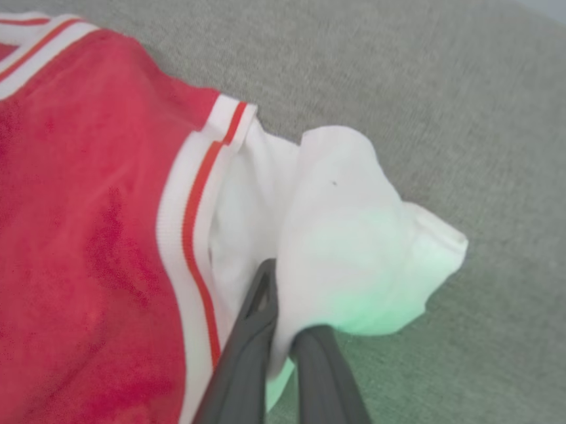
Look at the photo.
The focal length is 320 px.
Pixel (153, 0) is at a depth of 7.4 in.
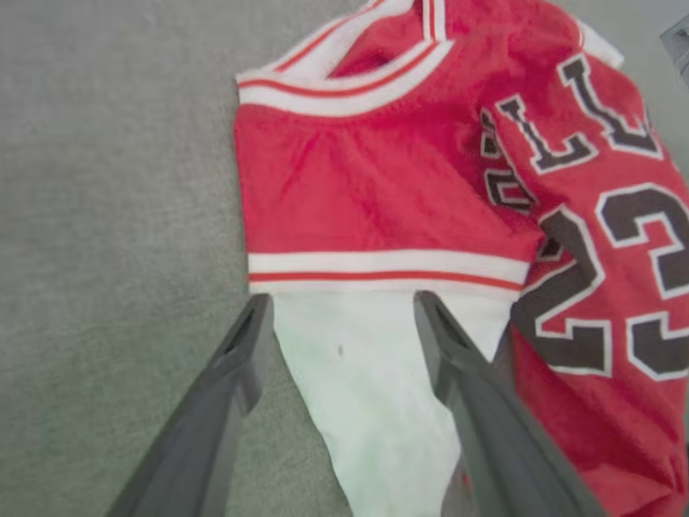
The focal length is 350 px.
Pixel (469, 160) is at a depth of 7.6 in.
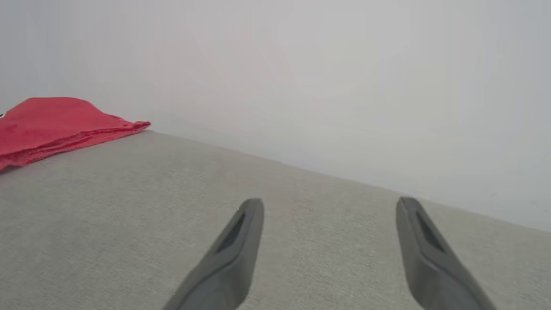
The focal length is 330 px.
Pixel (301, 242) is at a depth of 13.2 in.
